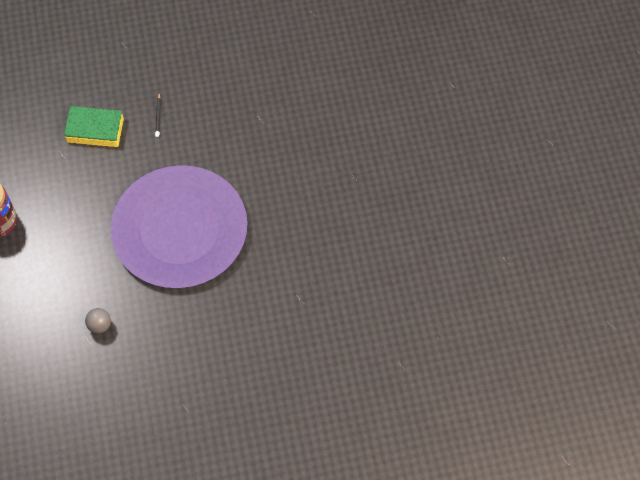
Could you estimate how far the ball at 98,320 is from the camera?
~2.06 m
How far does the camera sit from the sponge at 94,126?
~2.24 m
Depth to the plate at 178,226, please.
~2.18 m
